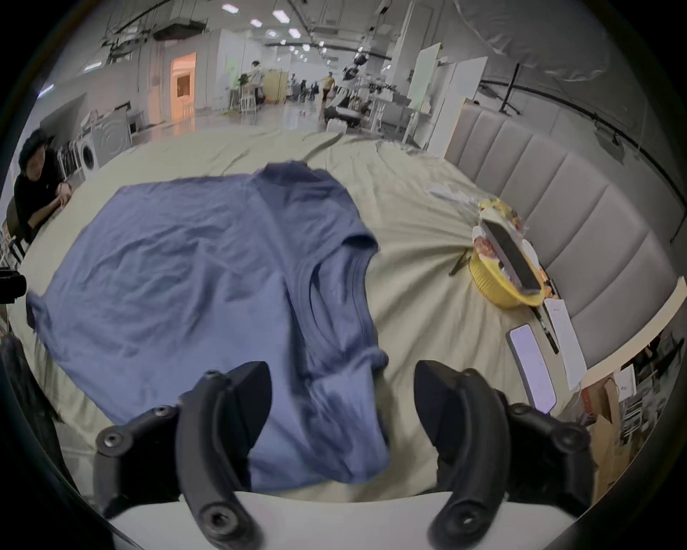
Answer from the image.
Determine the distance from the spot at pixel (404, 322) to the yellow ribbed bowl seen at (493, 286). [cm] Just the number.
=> 18.3
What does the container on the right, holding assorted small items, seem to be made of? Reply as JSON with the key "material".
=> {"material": "plastic"}
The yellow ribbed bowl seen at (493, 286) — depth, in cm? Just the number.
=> 27.7
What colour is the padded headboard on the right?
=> Grey
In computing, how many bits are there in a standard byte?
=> Eight bits
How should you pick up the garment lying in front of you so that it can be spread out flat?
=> Pinch its edges and pull gently
